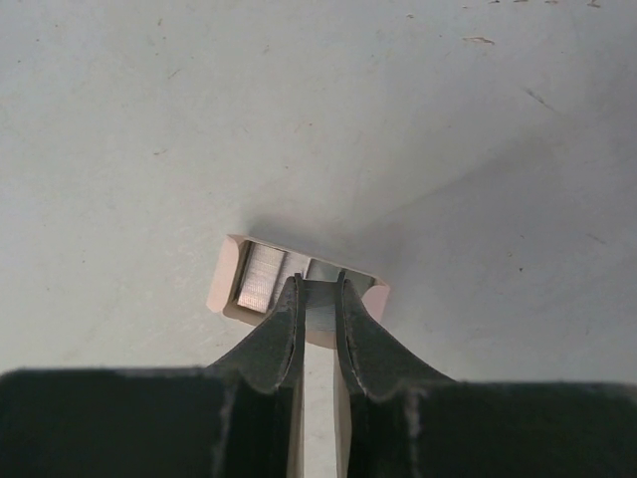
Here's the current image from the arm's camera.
farther object (pixel (111, 264) | pixel (279, 348)): pixel (111, 264)
d(pixel (573, 146), pixel (283, 264)): 120 millimetres
viewer distance to pixel (283, 264): 169 millimetres
est. distance pixel (279, 348) to pixel (111, 264): 122 millimetres
